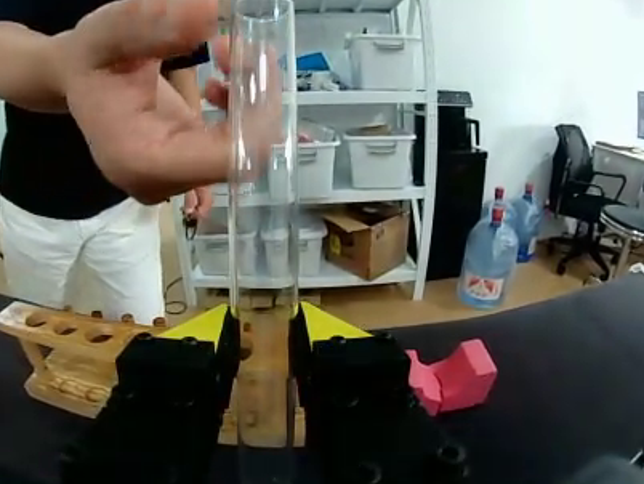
- camera depth of the small pink block located at (455, 375): 23.6 cm
- greater camera distance (the surface at (491, 350), the surface at (532, 138)): the surface at (532, 138)
- the surface at (519, 351) camera range: 28.3 cm
- depth at the surface at (2, 279): 160.2 cm
- depth order the surface at (422, 229) vs the surface at (42, 327) - farther: the surface at (422, 229)
- the surface at (53, 406) observed depth: 19.5 cm
